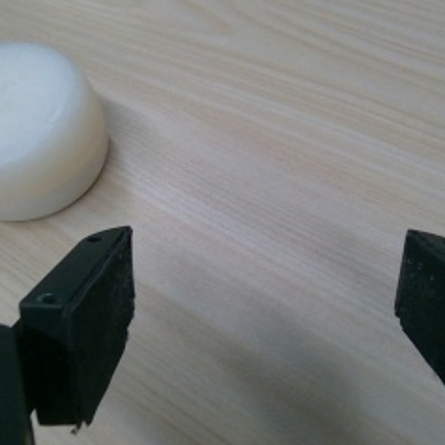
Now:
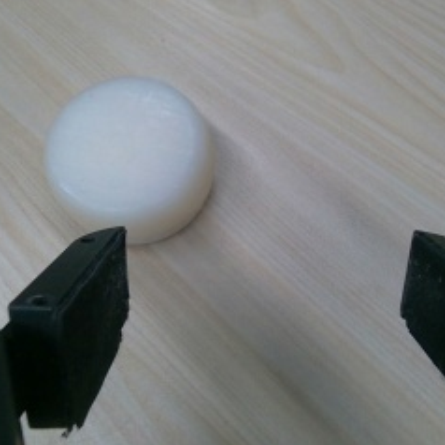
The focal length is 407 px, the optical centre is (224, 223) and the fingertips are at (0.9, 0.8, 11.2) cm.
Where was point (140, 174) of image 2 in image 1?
[10, 125]
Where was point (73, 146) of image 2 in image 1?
out of view
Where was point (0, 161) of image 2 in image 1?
out of view
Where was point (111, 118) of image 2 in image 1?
out of view
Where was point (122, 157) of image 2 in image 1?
out of view
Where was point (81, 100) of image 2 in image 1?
out of view
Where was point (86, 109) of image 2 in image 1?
out of view
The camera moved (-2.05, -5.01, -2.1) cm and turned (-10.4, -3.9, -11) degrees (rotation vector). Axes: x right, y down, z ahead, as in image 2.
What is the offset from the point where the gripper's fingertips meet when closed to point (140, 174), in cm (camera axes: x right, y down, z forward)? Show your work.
In image 1: (10, 125)
Lens distortion: small
Corrected for the turn = (10, 125) rotated by (10.4, 3.9, 11) degrees = (61, 8)
Parallax in y = 8 - 174 = -166 px
Pixels from centre = 8 - 223 = -215 px
Depth = (focal length × move down - pixels from centre × move ahead) / parallax = (407 × (-5.01) - (-215) × (-2.1)) / (-166) = (-2039.07 - 451.5) / (-166) = -2490.57 / (-166) = 15.0 cm
Right of the camera = (x - centre x) × depth / focal length = (140 - 224) × 15.0 / 407 = -3.1 cm
Down from the camera = (y - centre y) × depth / focal length = (174 - 223) × 15.0 / 407 = -1.8 cm
From the fingertips = (right, down, depth) - fingertips = (-3.1, -1.8, 15.0) - (0.9, 0.8, 11.2) = (-4.0, -2.6, 3.8) cm
Between the fingers? no
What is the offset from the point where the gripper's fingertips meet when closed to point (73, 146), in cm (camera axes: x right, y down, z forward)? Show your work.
In image 1: out of view, so can't triangulate
Depth ≈ 15.4 cm
Right of the camera = (x - centre x) × depth / focal length = (73 - 224) × 15.4 / 407 = -5.7 cm
Down from the camera = (y - centre y) × depth / focal length = (146 - 223) × 15.4 / 407 = -2.9 cm
From the fingertips = (right, down, depth) - fingertips = (-5.7, -2.9, 15.4) - (0.9, 0.8, 11.2) = (-6.6, -3.7, 4.2) cm
Between the fingers? no
